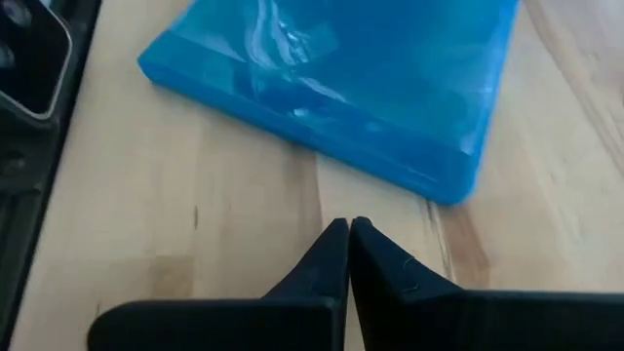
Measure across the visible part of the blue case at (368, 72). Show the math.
Physical size ≈ 12.8 cm
Opposite edges: (173, 23), (494, 105)
Apparent size = sqrt((494 - 173)^2 + (105 - 23)^2) = 331 px
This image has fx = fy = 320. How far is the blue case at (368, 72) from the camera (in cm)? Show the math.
Distance from the camera = focal length * physical size / apparent size = 320 * 12.8 / 331 = 12.4 cm
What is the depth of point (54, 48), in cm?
11.4
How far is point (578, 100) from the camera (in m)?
0.135
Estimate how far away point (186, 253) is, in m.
0.099
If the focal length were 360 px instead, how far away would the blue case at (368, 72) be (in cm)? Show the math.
Distance from the camera = focal length * physical size / apparent size = 360 * 12.8 / 331 = 13.9 cm
